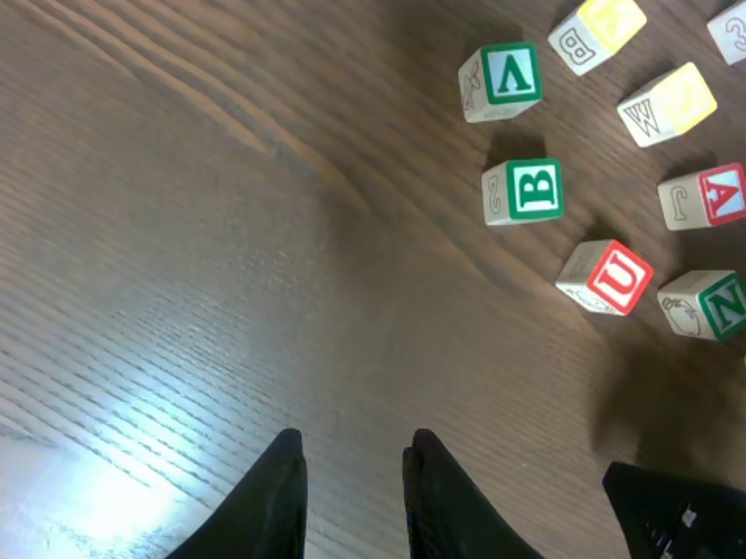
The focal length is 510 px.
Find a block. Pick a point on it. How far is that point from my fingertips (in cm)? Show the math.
Where the fingertips would meet: pixel (346, 458), depth ≈ 9.5 cm
Block: pixel (605, 277), depth ≈ 26.2 cm
Ahead = object depth - fingertip depth = 26.2 - 9.5 = 16.7 cm
Right of the fingertips ≈ 13.3 cm
Down from the fingertips ≈ -3.5 cm
Distance = √(ahead² + right² + down²) = √(16.7² + 13.3² + (-3.5)²) = 21.6 cm
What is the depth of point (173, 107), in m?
0.257
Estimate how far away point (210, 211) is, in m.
0.261
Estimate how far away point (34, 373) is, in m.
0.249
